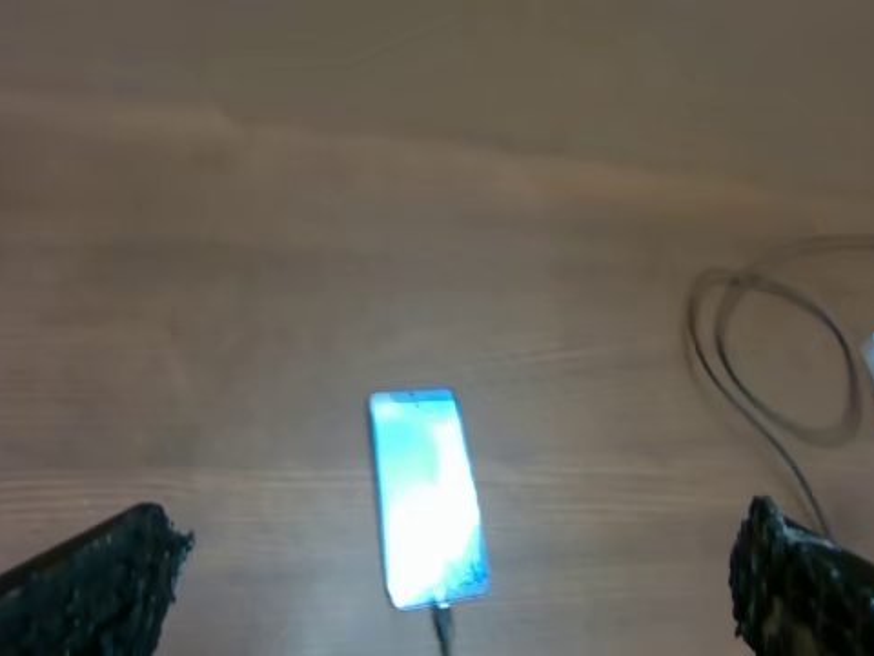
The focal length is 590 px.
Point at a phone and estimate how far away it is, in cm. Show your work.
Pixel: (428, 498)
Edge pixels: (411, 391), (441, 604)
Size in pixels = √((441 - 411)² + (604 - 391)²) = 215 px
Real size ≈ 16.7 cm
Depth = focal length × real size / size in pixels = 590 × 16.7 / 215 = 45.8 cm
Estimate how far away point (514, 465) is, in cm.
50.0
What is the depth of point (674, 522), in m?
0.513
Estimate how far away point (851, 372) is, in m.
0.656
